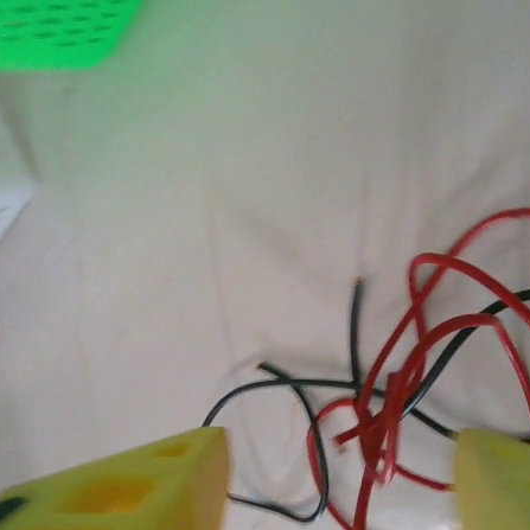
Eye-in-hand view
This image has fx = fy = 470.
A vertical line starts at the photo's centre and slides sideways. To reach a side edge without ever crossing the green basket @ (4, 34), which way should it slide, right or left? right
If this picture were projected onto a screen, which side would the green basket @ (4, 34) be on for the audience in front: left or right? left
